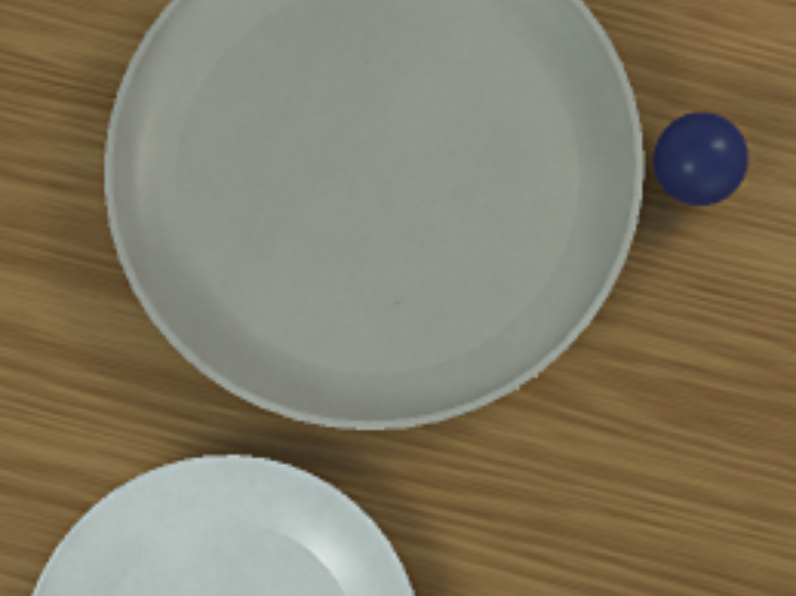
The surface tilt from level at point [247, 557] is 0°.
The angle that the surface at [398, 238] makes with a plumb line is 90°.
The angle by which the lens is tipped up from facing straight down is 11°.
